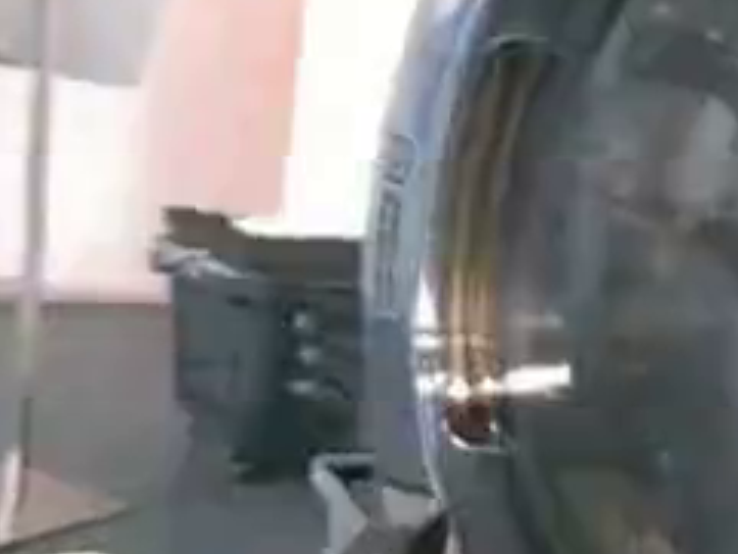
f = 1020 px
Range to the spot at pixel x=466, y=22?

19.4in

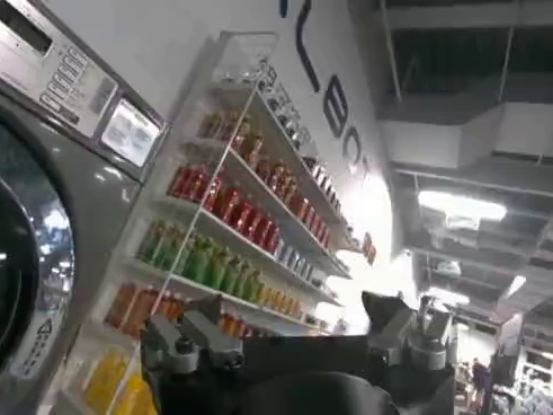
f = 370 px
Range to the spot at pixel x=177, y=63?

71.6in

